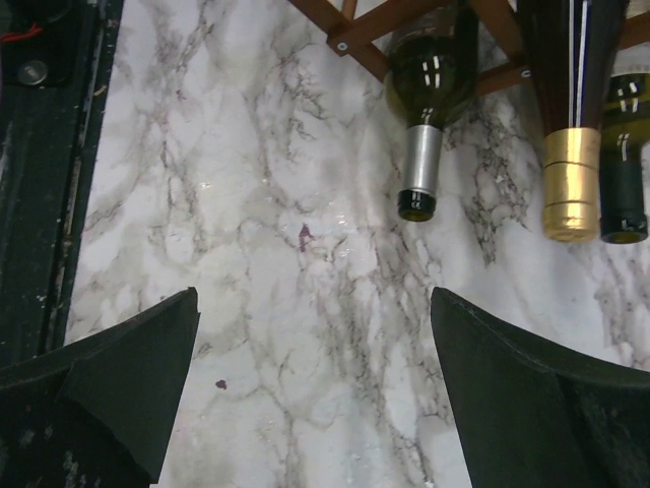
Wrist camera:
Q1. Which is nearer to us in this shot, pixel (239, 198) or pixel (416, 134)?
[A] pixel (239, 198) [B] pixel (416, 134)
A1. B

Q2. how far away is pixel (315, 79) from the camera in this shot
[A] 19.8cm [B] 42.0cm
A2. B

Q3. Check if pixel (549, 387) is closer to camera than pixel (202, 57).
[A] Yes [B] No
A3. A

